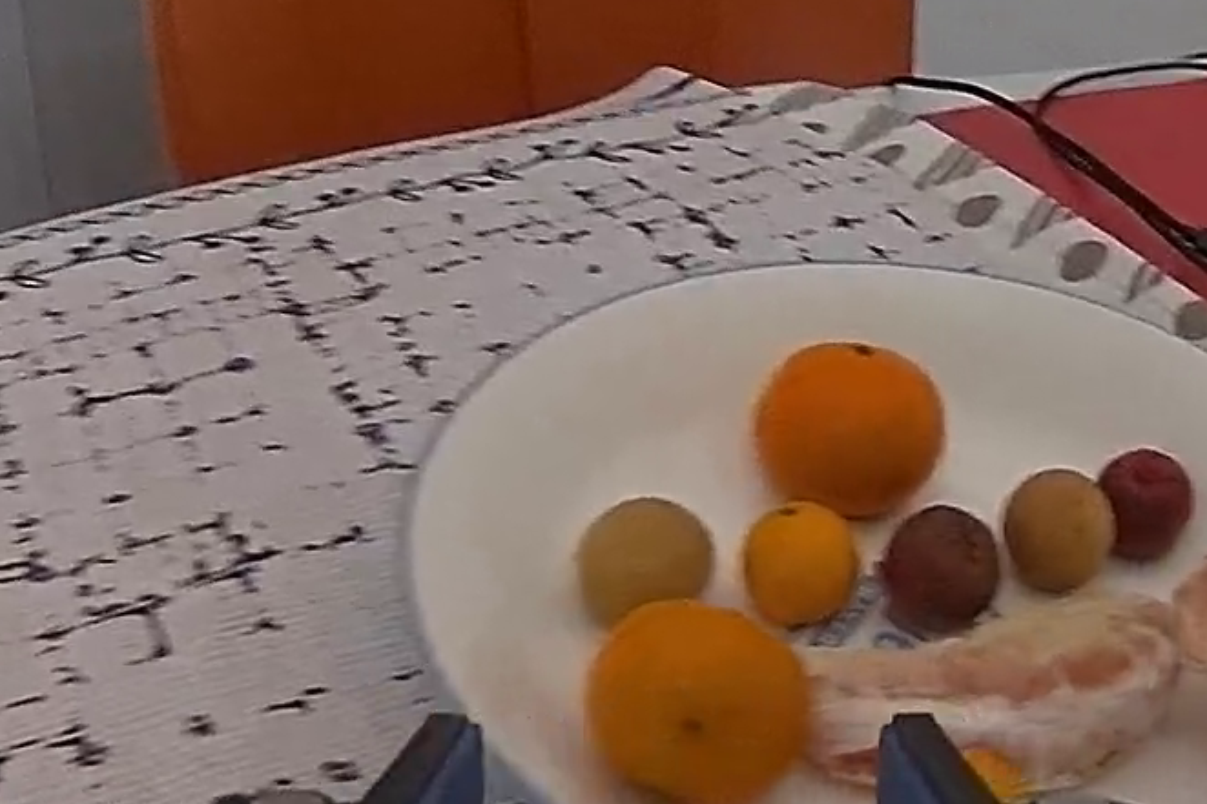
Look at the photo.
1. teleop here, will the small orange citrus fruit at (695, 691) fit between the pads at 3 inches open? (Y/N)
Y.
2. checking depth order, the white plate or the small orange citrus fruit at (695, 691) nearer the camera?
The small orange citrus fruit.
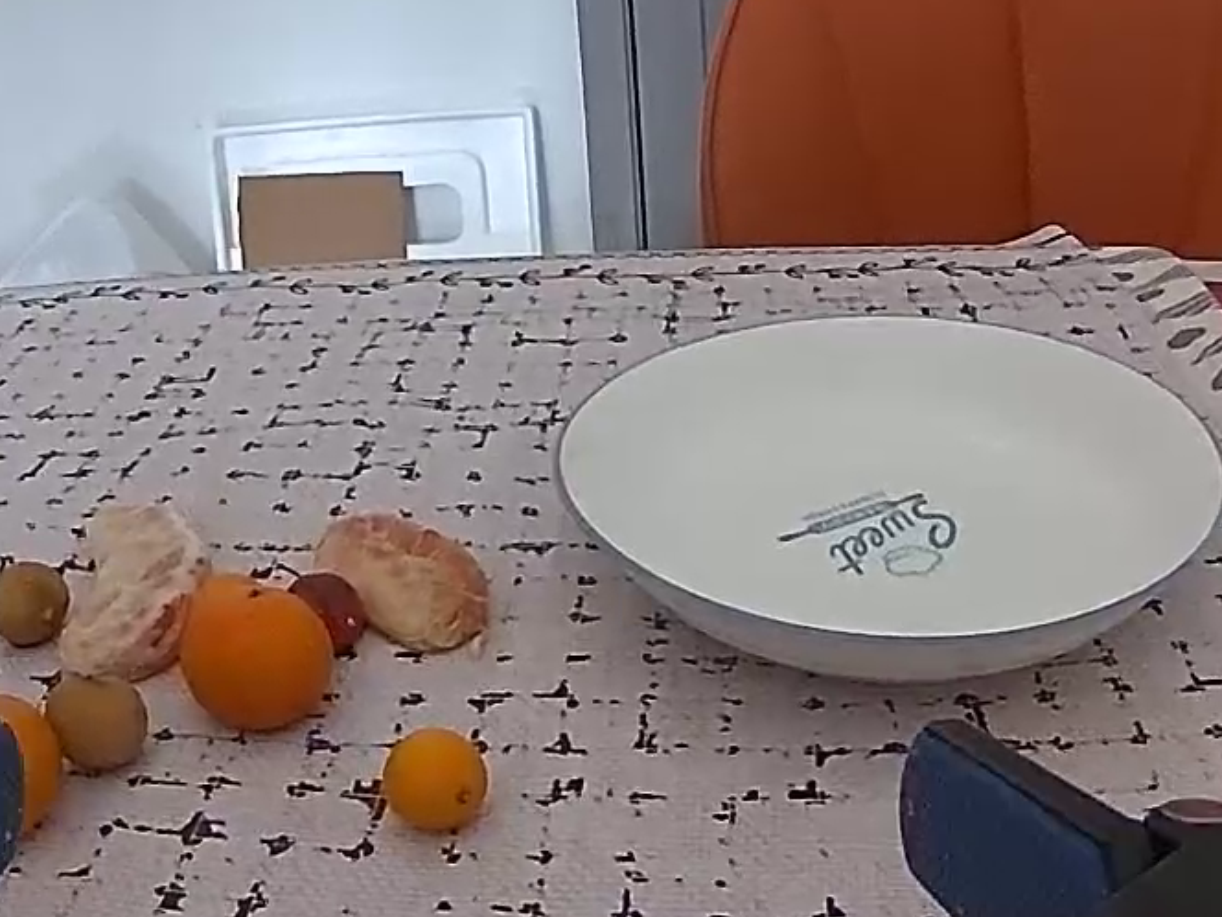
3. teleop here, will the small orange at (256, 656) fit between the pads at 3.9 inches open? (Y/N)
Y.
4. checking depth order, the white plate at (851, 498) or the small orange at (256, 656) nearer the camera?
The small orange.
